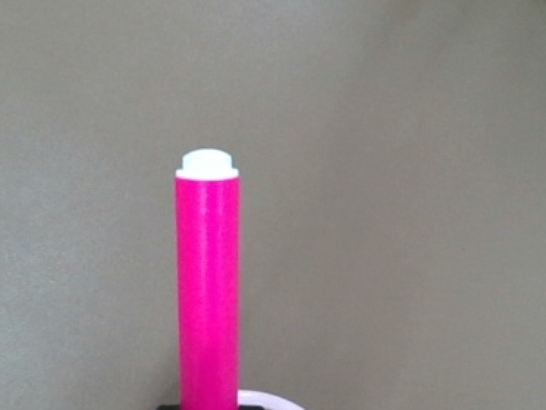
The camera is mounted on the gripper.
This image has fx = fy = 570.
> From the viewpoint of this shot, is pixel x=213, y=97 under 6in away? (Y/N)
N
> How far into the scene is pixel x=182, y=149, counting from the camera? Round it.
around 32cm
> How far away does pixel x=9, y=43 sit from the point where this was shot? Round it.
around 30cm
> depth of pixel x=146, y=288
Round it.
around 28cm
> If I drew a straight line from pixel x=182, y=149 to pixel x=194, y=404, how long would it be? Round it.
around 20cm
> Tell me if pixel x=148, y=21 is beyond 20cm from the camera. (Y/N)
Y
